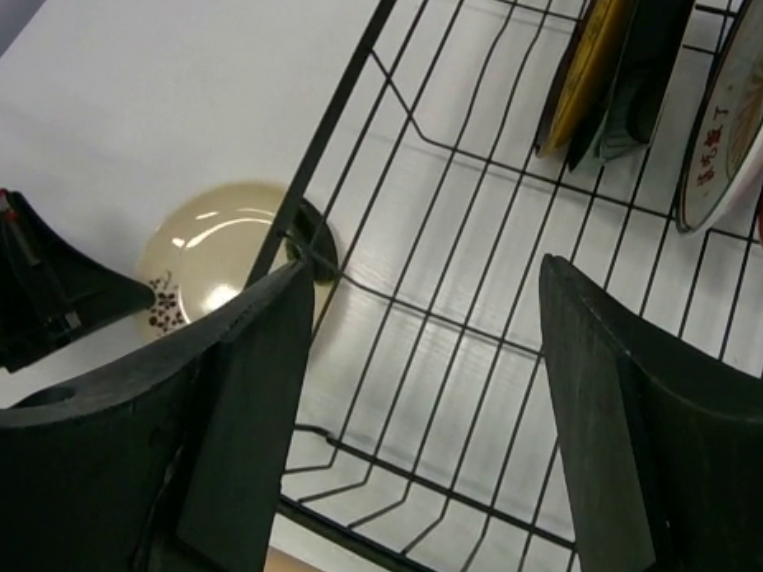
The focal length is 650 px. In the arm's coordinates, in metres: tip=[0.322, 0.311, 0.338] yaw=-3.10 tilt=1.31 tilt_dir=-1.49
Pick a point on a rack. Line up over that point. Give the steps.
Rack: pixel (424, 465)
Where the gripper would land: (510, 416)
Error right in the image ≈ -0.057 m
Error up in the image ≈ -0.030 m
Image right, in the arm's axes = (cos(yaw), sin(yaw)) = (cos(-3.10), sin(-3.10)) = (-0.999, -0.042)
Image up, in the arm's axes = (-sin(yaw), cos(yaw)) = (0.042, -0.999)
Move = error right × image right + error up × image up = -0.057 × (-0.999, -0.042) + (-0.030) × (0.042, -0.999) = (0.056, 0.032) m
Target = tip + move = (0.322, 0.311) + (0.056, 0.032) = (0.378, 0.343) m
Distance to move = √(0.056² + 0.032²) = 0.064 m
Lined up to begin with (within 0.02 m)? 0.064 ≥ 0.02, so no
